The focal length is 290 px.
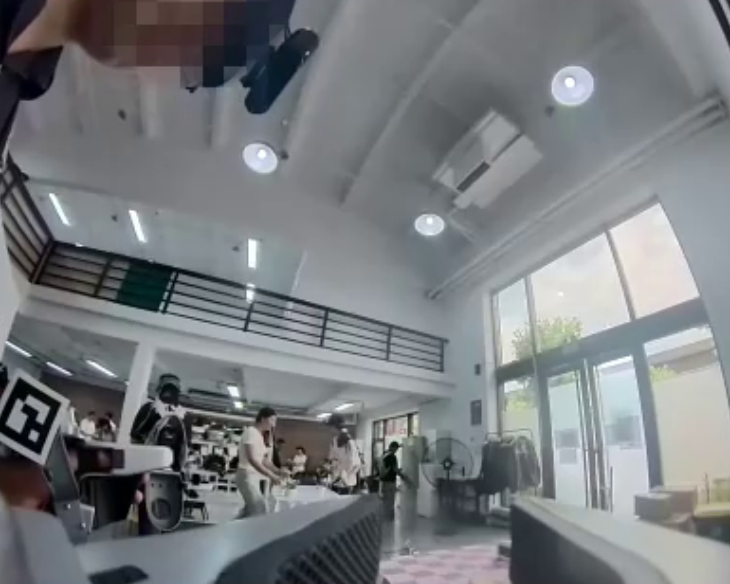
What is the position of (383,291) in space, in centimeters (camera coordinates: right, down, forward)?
(39.1, -2.8, 610.2)

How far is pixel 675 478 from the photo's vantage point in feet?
4.49

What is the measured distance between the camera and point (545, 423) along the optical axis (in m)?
3.24

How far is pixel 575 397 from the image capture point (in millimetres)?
2987

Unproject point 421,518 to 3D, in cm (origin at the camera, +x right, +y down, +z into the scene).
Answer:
(82.4, 404.8, 402.0)

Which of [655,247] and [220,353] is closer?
[655,247]

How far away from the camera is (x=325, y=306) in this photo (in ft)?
17.14

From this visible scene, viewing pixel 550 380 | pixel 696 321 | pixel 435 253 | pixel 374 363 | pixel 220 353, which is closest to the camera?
pixel 696 321

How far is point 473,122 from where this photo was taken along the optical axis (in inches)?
163.72

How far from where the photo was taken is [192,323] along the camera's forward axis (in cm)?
408.6

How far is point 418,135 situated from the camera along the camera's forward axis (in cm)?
471.2

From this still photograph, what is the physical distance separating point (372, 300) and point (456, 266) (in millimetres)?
2006

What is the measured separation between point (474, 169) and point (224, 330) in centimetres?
412.4

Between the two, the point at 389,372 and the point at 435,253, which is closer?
the point at 389,372

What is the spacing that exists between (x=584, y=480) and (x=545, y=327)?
8.084 ft

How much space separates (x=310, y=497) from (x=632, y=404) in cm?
378.5

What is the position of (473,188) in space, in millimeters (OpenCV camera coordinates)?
(1628, -1709, 4331)

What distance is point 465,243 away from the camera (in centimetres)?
626.9

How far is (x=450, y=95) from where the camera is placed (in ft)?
13.10

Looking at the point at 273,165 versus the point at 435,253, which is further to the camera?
the point at 435,253

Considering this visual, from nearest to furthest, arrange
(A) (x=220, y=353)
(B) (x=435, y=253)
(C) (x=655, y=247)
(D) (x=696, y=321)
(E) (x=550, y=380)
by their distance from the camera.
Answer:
(D) (x=696, y=321)
(C) (x=655, y=247)
(E) (x=550, y=380)
(A) (x=220, y=353)
(B) (x=435, y=253)

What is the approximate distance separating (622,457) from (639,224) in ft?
10.59

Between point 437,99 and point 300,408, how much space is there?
8.13m
